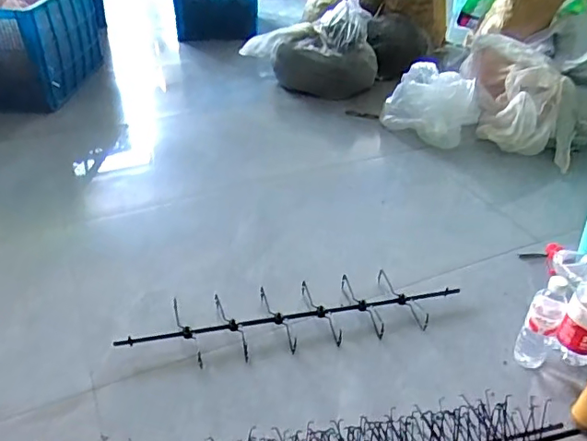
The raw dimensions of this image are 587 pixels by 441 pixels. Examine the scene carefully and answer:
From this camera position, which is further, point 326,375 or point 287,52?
point 287,52

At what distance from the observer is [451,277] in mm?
1136

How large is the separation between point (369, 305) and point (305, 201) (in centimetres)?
39.3

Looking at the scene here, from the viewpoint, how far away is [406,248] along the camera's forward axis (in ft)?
4.665

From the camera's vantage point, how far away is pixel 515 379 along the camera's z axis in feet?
3.131

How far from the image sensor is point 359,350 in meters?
0.978

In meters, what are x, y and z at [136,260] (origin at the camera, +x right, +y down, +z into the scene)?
(-0.363, 0.093, 1.215)

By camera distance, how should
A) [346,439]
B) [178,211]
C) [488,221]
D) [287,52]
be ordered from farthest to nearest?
[287,52], [488,221], [178,211], [346,439]

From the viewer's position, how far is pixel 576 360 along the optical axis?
37.85 inches

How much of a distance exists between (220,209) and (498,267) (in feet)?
2.219

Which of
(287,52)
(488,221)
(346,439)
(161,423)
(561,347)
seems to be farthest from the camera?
(287,52)

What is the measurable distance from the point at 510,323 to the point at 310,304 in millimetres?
402

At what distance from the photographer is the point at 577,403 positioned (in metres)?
0.848

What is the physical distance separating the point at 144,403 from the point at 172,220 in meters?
0.508

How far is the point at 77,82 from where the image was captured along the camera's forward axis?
6.043 ft

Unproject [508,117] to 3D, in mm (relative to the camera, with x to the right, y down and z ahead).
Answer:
(651, -311, 1559)

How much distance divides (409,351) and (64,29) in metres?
1.574

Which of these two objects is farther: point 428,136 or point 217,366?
point 428,136

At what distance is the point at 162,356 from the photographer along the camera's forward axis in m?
0.962

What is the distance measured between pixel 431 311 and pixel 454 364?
0.115 metres

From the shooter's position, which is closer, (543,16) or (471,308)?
(471,308)

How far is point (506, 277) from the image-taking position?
1.140m

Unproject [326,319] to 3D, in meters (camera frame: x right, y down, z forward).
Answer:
(0.065, 0.194, 1.016)
